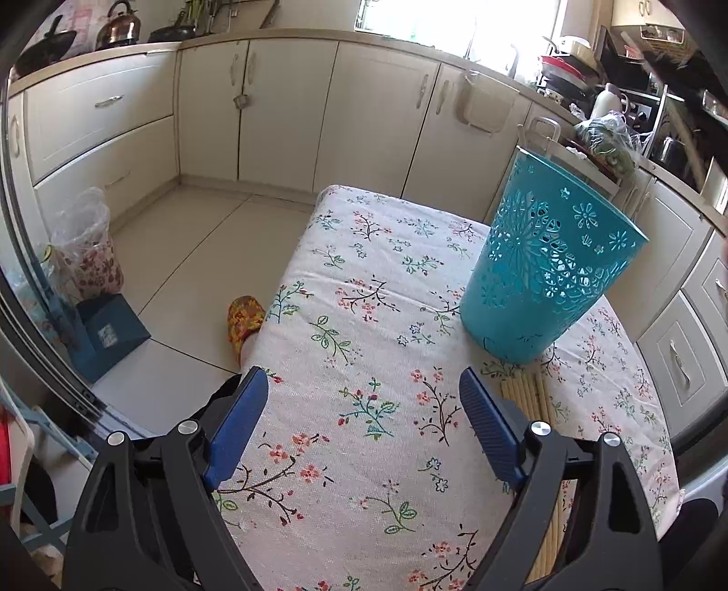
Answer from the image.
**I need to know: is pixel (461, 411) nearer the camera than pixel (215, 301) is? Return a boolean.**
True

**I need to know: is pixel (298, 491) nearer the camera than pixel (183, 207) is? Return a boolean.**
True

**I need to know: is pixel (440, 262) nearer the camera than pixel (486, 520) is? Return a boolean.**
False

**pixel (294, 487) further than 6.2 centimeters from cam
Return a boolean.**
True

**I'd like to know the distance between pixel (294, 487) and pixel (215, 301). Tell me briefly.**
Pixel (294, 487) and pixel (215, 301) are 71.8 centimeters apart.

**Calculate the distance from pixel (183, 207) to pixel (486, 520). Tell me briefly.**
The 3D distance between pixel (183, 207) and pixel (486, 520) comes to 137.6 centimeters.

